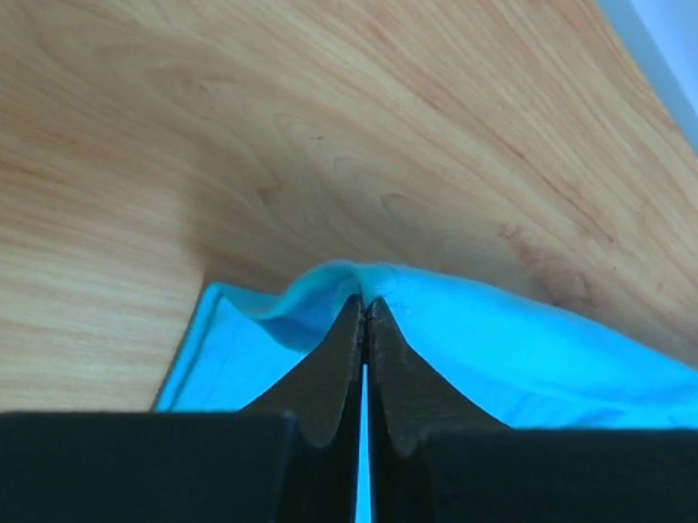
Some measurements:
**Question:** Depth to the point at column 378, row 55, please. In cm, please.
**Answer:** About 22.0 cm.

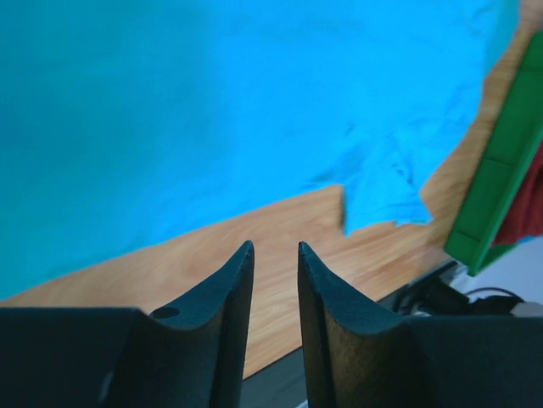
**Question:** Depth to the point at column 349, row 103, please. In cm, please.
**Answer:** About 26.4 cm.

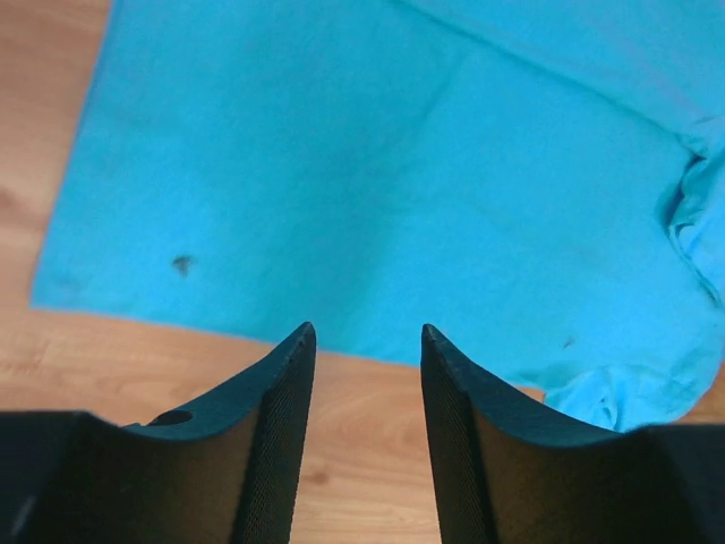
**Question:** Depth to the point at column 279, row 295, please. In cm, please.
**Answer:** About 27.8 cm.

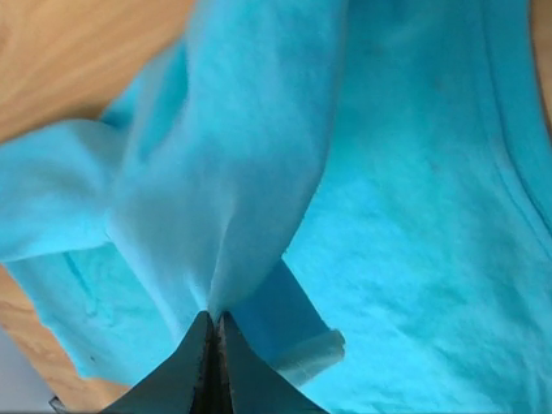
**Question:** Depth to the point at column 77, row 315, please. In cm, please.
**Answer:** About 57.4 cm.

